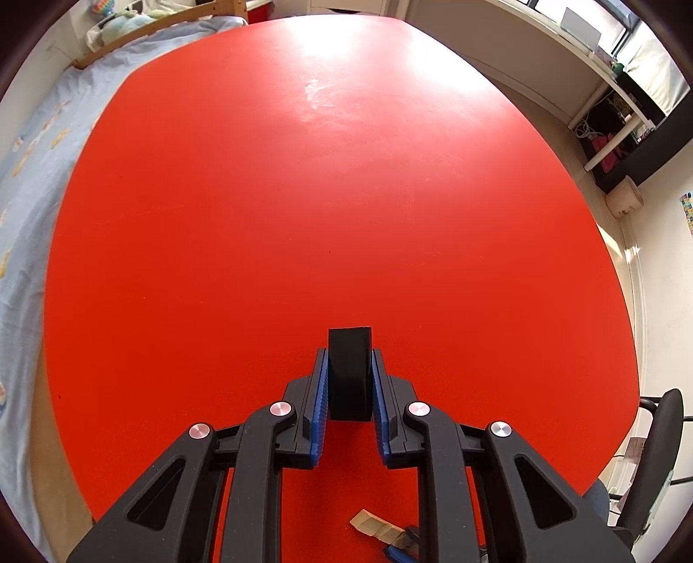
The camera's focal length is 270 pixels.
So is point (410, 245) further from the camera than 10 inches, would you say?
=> No.
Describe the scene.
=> A gripper with two dark jaws holds a black rectangular block over a large, glossy red tabletop. A bed with light blue bedding is on the left, and a black chair is at the lower right. A pale desk stands by a window in the upper right.
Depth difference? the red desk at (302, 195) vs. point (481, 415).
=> Estimated 1.1 inches.
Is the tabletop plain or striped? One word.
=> Plain
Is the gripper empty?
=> No, it is holding a black block.
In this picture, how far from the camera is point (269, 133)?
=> Approximately 6.6 inches.
